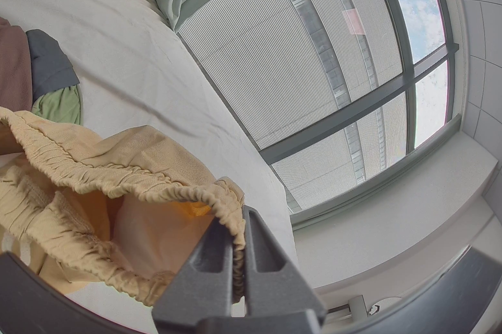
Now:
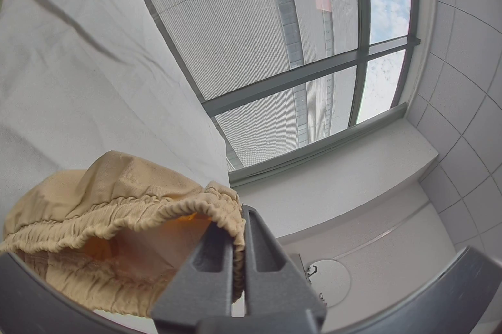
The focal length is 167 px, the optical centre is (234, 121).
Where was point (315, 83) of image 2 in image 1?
[367, 117]
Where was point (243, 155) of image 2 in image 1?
[301, 198]
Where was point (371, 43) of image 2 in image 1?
[414, 63]
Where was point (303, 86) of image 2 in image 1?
[356, 123]
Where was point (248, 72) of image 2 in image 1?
[301, 118]
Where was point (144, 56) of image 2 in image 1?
[211, 124]
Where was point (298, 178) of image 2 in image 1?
[360, 216]
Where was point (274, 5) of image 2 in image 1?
[316, 51]
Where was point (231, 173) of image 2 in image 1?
[290, 217]
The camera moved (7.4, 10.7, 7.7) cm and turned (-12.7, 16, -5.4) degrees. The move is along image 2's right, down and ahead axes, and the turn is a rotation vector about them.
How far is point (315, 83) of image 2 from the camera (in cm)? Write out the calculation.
Match in image 1: (367, 117)
Lens distortion: too large to triangulate
Depth ≈ 145.0 cm
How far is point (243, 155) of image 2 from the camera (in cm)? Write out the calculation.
Match in image 1: (301, 198)
Lens distortion: too large to triangulate
Depth ≈ 190.5 cm
